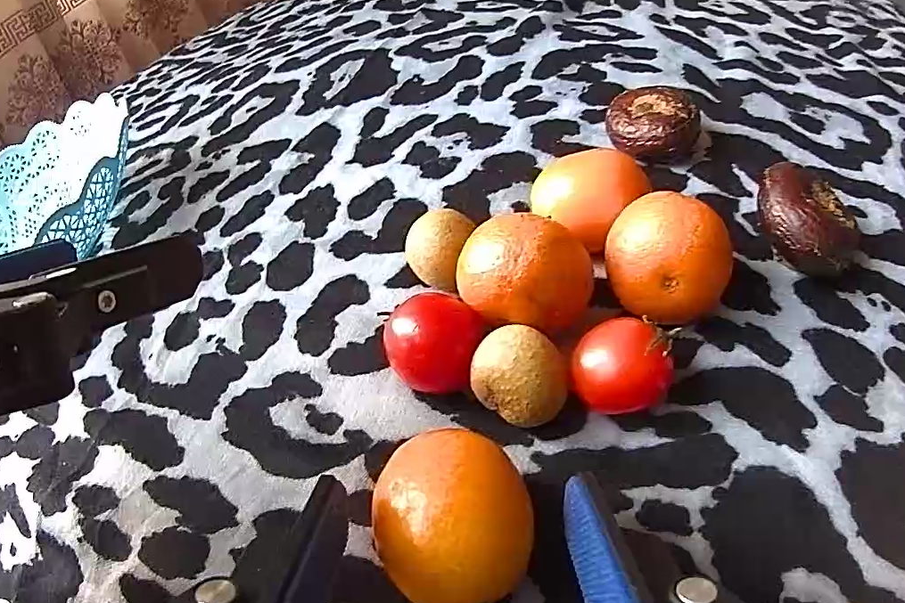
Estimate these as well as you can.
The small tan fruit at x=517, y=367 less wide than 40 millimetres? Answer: yes
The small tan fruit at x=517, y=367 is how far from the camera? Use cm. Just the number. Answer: 14.2
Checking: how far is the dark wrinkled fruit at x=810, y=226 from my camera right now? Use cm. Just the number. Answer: 14.4
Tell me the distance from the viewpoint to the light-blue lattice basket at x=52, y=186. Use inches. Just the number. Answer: 12.7
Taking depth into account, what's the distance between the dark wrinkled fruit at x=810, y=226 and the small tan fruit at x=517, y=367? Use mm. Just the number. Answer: 104
